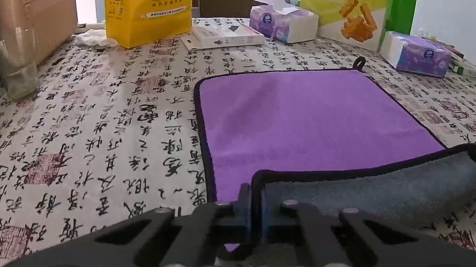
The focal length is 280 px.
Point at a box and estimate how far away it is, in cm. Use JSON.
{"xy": [288, 23], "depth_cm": 55.4}
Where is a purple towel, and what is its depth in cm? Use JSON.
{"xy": [310, 120], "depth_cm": 32.3}
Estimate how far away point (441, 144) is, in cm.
30.2
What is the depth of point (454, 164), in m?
0.219
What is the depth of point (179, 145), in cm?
27.5
